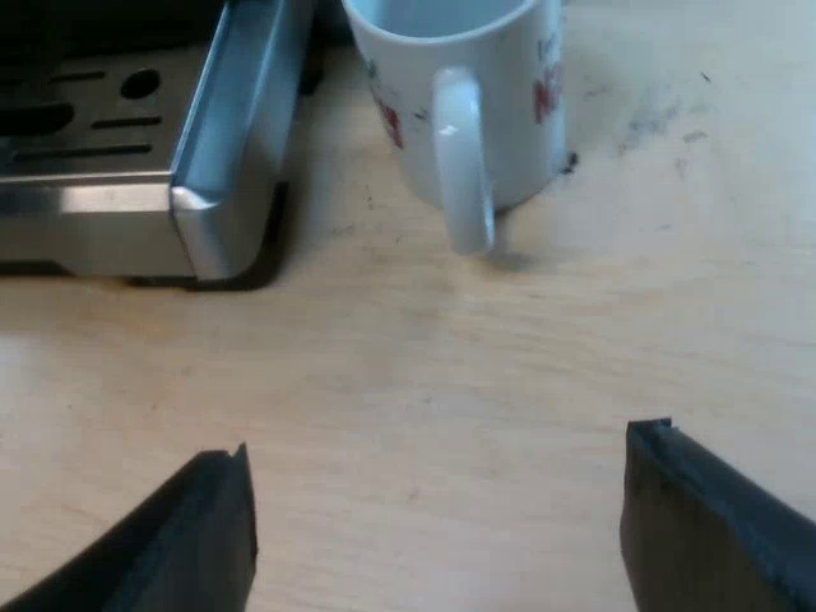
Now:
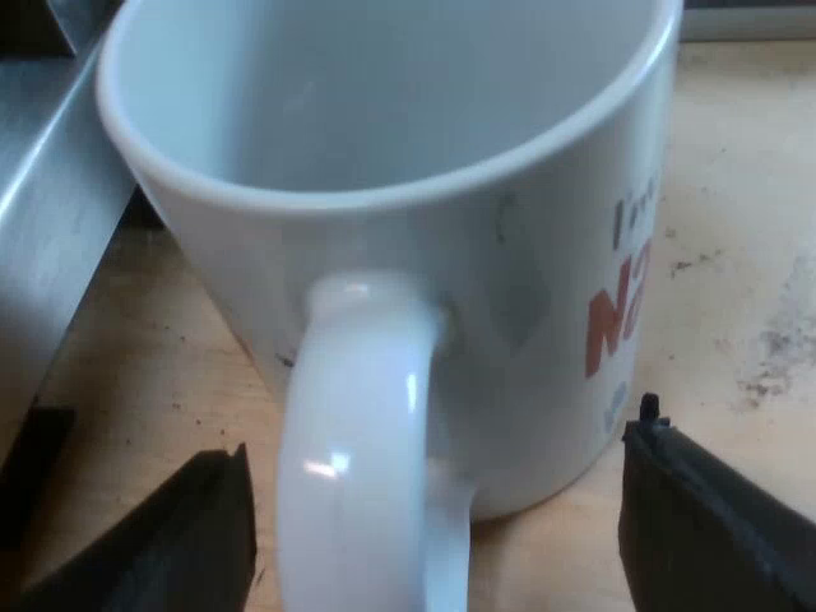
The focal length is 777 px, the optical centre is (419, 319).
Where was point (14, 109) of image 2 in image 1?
[252, 28]
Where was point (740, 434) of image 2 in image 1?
[614, 165]
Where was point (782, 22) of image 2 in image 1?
out of view
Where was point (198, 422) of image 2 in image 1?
[352, 184]
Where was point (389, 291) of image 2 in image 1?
[461, 74]
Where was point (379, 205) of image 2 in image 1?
[458, 41]
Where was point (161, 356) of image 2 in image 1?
[326, 157]
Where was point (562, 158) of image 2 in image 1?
[517, 23]
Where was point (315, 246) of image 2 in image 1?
[435, 59]
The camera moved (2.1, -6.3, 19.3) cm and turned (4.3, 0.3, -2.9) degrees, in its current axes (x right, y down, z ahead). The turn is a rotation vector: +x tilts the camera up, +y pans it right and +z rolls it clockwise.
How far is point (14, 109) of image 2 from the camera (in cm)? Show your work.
In image 1: (252, 28)
Lens distortion: small
With the camera's turn undone = (252, 28) rotated by (-4.3, -0.3, 2.9) degrees = (265, 85)
Parallax in x = 265 - 14 = 251 px
Pixels from centre = 265 - 419 = -154 px
Depth = (focal length · move right - pixels from centre · move ahead) / parallax = (777 · 2.1 - (-154) · 19.3) / 251 = (1631.7 - (-2972.2)) / 251 = 4603.9 / 251 = 18.3 cm
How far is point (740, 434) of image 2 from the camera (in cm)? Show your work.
In image 1: (614, 165)
Lens distortion: small
With the camera's turn undone = (614, 165) rotated by (-4.3, -0.3, 2.9) degrees = (613, 235)
Parallax in y = 235 - 434 = -199 px
Pixels from centre = 235 - 319 = -84 px
Depth = (focal length · move down - pixels from centre · move ahead) / parallax = (777 · (-6.3) - (-84) · 19.3) / (-199) = (-4895.1 - (-1621.2)) / (-199) = -3273.9 / (-199) = 16.5 cm
